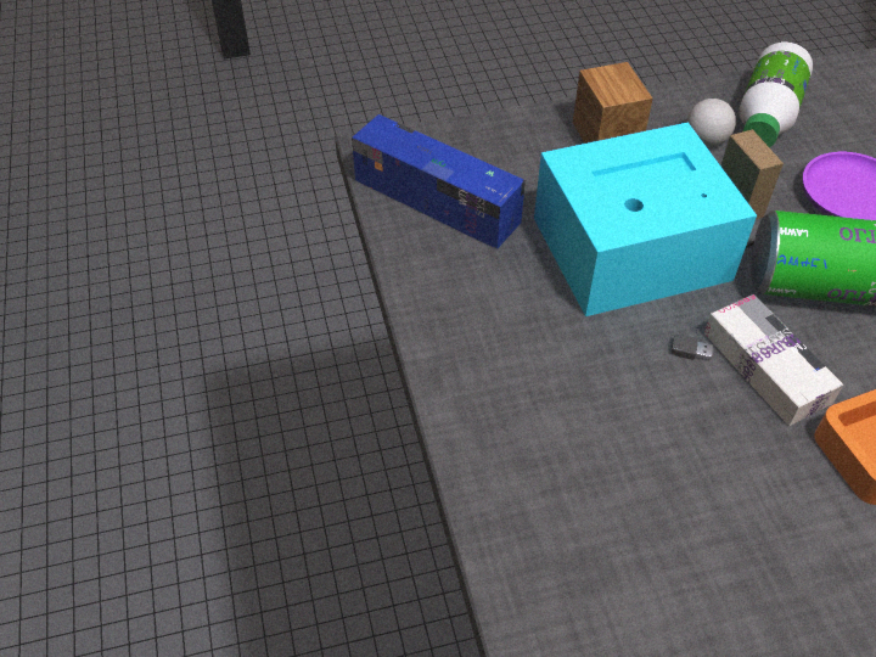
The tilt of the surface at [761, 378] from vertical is 0°.
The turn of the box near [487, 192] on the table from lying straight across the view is 35°.
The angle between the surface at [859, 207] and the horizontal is 0°.
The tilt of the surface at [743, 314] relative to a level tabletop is 0°.
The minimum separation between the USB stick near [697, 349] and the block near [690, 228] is 4.2 centimetres.
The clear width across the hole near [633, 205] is 1.5 centimetres.
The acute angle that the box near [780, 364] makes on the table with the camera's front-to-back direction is 28°.
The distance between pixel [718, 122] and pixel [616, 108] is 9.7 centimetres.
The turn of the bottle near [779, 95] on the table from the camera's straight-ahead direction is 24°.
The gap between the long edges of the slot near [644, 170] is 2.2 centimetres.
